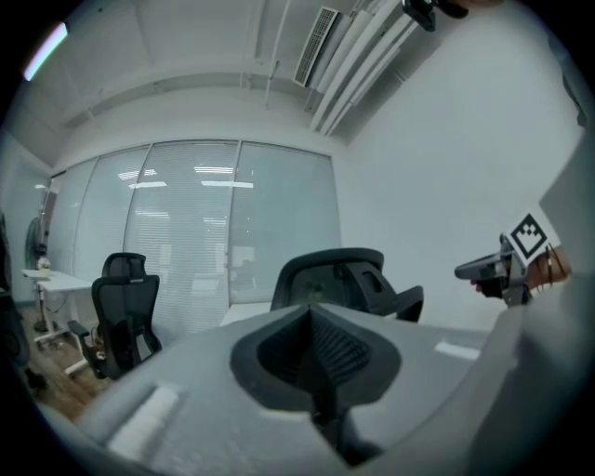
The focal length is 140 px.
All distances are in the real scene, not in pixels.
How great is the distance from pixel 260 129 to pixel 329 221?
50.80 inches

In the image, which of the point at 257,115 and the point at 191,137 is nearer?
the point at 191,137

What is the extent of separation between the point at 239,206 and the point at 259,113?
1258 millimetres

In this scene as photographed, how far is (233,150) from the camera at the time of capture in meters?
1.206

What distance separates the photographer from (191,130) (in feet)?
3.513

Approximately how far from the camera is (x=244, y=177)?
3.950 feet

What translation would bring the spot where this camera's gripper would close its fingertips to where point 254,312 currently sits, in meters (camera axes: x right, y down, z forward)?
(-0.330, 0.455, 0.728)

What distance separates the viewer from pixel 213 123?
1.158 meters

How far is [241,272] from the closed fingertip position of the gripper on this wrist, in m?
1.116

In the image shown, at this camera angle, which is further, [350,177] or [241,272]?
[350,177]

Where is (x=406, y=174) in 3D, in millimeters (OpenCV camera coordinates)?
(839, -504, 929)

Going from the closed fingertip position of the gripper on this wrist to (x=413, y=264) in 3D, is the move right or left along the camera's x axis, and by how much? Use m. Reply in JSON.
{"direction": "right", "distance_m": 0.823}

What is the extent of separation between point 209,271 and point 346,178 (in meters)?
1.693

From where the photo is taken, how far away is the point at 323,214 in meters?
1.394

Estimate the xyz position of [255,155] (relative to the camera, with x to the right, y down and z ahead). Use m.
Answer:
(-0.482, -0.820, 1.267)

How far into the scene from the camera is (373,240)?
1296 mm

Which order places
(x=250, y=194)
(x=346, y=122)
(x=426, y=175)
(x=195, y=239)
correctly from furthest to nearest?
1. (x=346, y=122)
2. (x=250, y=194)
3. (x=195, y=239)
4. (x=426, y=175)

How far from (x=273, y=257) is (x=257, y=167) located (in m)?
0.882

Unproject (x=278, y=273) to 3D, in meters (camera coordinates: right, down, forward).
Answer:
(-0.208, 0.319, 1.167)

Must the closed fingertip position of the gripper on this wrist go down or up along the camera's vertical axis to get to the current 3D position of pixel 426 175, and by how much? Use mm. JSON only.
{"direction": "up", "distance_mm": 498}

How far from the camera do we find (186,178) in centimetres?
102.4

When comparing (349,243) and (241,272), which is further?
(349,243)

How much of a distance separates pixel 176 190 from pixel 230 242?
725 mm

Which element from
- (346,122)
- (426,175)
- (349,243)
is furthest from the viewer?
(346,122)

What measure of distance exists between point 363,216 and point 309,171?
2.491 feet

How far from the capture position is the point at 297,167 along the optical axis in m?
1.391

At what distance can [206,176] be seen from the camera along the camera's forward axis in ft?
3.578
